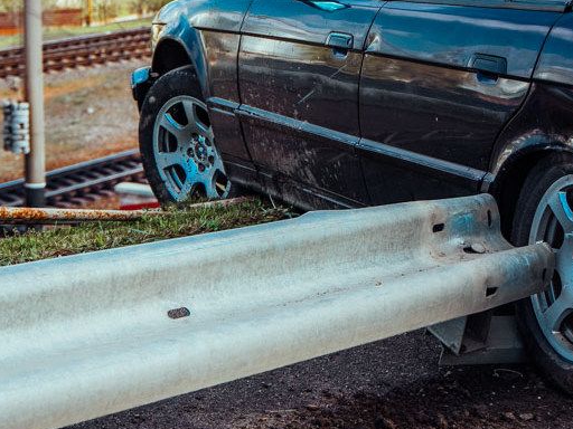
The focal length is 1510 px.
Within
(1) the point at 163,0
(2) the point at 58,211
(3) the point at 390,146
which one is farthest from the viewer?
(1) the point at 163,0

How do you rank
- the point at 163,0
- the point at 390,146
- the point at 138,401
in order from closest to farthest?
the point at 138,401 < the point at 390,146 < the point at 163,0

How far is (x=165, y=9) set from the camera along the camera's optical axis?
6806 mm

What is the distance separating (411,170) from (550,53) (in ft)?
2.72

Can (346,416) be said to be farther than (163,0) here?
No

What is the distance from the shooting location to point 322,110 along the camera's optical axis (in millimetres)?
5255

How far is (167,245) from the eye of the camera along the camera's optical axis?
3.70 meters

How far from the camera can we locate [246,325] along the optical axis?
348cm

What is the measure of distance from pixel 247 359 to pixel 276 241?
0.48 m

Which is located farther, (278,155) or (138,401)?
(278,155)

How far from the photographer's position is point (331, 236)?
398cm

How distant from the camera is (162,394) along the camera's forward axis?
329 centimetres

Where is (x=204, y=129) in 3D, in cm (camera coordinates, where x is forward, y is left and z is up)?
(680, 37, 39)

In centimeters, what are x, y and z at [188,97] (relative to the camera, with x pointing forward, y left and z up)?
(672, 43, 52)

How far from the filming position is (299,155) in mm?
5520

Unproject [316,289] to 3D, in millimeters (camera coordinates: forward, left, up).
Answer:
(3888, -77, -194)

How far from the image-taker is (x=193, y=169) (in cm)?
697

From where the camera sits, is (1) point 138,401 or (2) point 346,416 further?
(2) point 346,416

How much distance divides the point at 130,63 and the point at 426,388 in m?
31.9

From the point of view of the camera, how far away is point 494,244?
4289 millimetres

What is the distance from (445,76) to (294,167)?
3.97ft

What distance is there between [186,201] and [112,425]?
9.60ft

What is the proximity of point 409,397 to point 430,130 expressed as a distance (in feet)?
2.86
